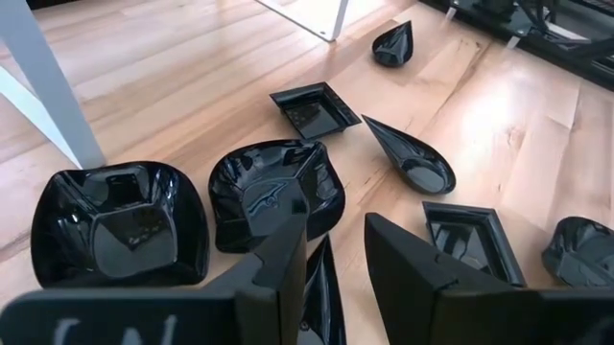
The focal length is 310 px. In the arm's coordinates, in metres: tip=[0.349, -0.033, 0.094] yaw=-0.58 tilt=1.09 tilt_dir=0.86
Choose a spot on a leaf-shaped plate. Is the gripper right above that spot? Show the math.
Leaf-shaped plate: at (321, 287)
Going straight down, the gripper lands at: (285, 318)
Offset right in the image ≈ 0.016 m
Offset up in the image ≈ 0.013 m
Image right, in the arm's axes = (cos(yaw), sin(yaw)) = (cos(-0.58), sin(-0.58)) = (0.836, -0.548)
Image up, in the arm's axes = (-sin(yaw), cos(yaw)) = (0.548, 0.836)
Move = offset right * image right + offset up * image up = 0.016 * (0.836, -0.548) + 0.013 * (0.548, 0.836) = (0.020, 0.002) m
Goal = tip + move = (0.349, -0.033) + (0.020, 0.002) = (0.369, -0.031) m
Distance to move = sqrt(0.020^2 + 0.002^2) = 0.02010 m
Lined up (within 0.02 m)? 0.02010 >= 0.02, so no
